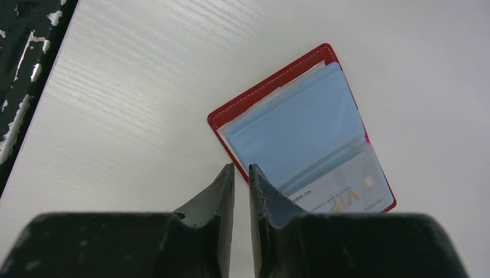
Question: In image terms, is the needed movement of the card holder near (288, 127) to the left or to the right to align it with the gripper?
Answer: Left.

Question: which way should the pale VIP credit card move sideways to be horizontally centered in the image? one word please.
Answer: Left.

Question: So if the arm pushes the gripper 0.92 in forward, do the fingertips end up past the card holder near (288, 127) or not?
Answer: No.

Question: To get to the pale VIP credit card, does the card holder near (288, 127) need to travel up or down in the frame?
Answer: Down.

